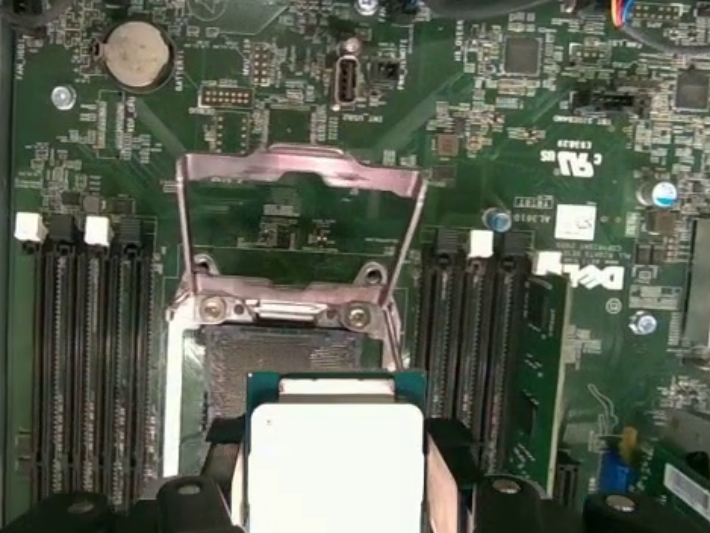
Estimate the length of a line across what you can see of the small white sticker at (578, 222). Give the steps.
Real span ≈ 1.3 cm
Edges: (556, 221), (595, 223)
Span in the image = √((595 − 556)² + (223 − 221)²) = 39 px
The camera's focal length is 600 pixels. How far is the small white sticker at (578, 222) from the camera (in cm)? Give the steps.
Distance from the camera = focal length × real span / span in the image = 600 × 1.3 / 39 = 20.0 cm
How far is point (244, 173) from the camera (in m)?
0.192
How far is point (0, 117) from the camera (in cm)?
18.8
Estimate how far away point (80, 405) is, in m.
0.198
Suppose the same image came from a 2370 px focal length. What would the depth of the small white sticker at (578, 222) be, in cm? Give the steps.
Distance from the camera = focal length × real span / span in the image = 2370 × 1.3 / 39 = 79.0 cm
